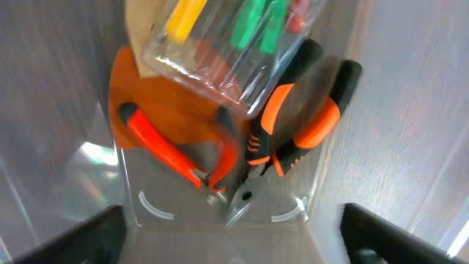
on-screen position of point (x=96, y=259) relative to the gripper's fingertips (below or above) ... Below.
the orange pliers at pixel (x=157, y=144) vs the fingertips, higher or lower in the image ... Higher.
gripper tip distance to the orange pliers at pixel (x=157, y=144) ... 8.8 centimeters.
